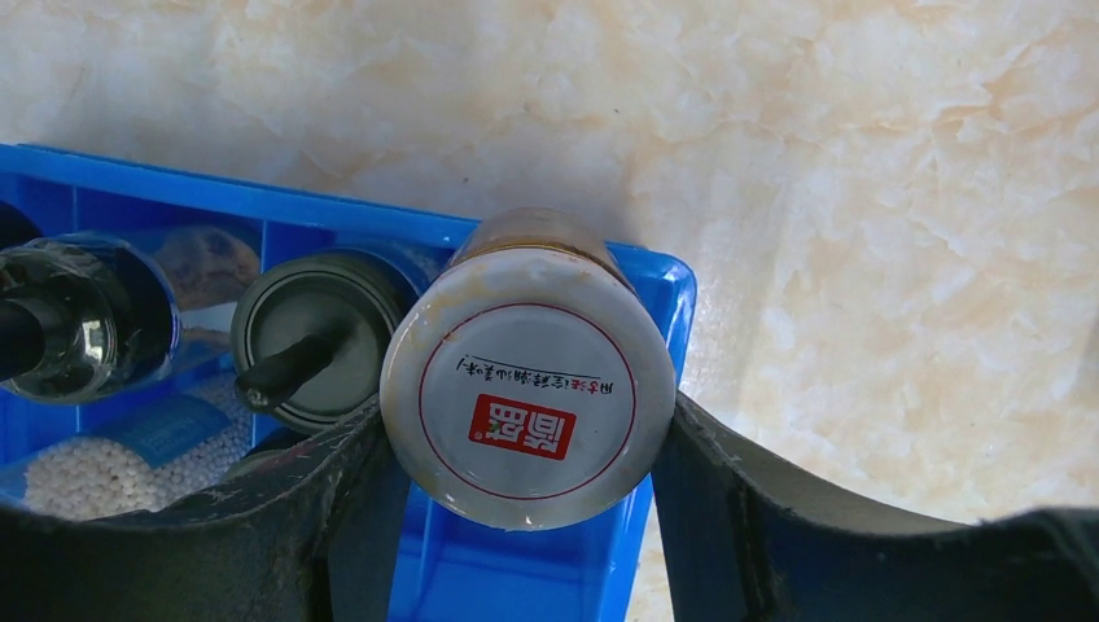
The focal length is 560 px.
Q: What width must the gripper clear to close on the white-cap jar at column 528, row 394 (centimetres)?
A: about 6.0 centimetres
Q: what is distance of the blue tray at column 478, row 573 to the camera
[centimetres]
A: about 30.2 centimetres
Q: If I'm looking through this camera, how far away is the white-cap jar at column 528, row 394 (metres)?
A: about 0.115 metres
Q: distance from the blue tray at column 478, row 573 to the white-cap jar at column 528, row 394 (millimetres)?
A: about 227 millimetres
